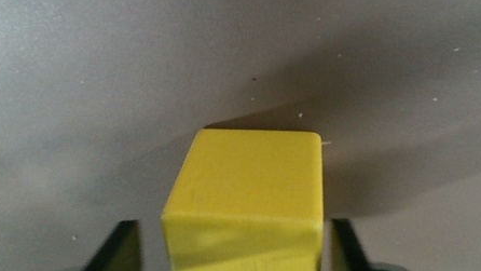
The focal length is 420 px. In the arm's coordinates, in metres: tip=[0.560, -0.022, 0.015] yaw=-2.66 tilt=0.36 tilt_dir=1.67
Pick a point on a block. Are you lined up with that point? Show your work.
Block: at (242, 217)
Going straight down, the gripper lands at: (235, 235)
Gap right in the picture: about 0.006 m
Gap up in the picture: about 0.024 m
Picture right, in the arm's axes = (cos(yaw), sin(yaw)) = (cos(-2.66), sin(-2.66)) = (-0.886, -0.463)
Picture up, in the arm's axes = (-sin(yaw), cos(yaw)) = (0.463, -0.886)
Move = gap right * picture right + gap up * picture up = 0.006 * (-0.886, -0.463) + 0.024 * (0.463, -0.886) = (0.006, -0.024) m
New position = tip + move = (0.560, -0.022) + (0.006, -0.024) = (0.566, -0.046) m
Distance to move = sqrt(0.006^2 + (-0.024)^2) = 0.025 m
Lined up (within 0.02 m)? 0.025 >= 0.02, so no
